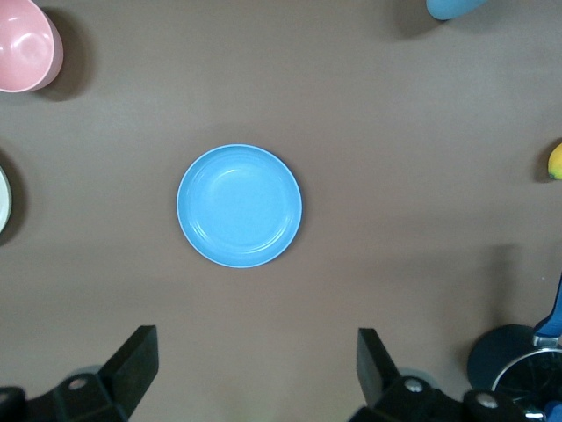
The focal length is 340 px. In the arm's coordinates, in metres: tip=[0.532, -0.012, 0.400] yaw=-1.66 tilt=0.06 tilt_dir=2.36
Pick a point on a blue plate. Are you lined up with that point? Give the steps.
Blue plate: at (240, 206)
Spot straight below the gripper: (283, 210)
Error right in the picture ≈ -0.070 m
Error up in the picture ≈ 0.007 m
Picture right, in the arm's axes = (cos(yaw), sin(yaw)) = (cos(-1.66), sin(-1.66)) = (-0.089, -0.996)
Picture up, in the arm's axes = (-sin(yaw), cos(yaw)) = (0.996, -0.089)
Move = error right * picture right + error up * picture up = -0.070 * (-0.089, -0.996) + 0.007 * (0.996, -0.089) = (0.013, 0.069) m
Goal = tip + move = (0.532, -0.012) + (0.013, 0.069) = (0.545, 0.057) m
Distance to move = sqrt(0.013^2 + 0.069^2) = 0.070 m
Lined up (within 0.02 m)? 0.070 >= 0.02, so no
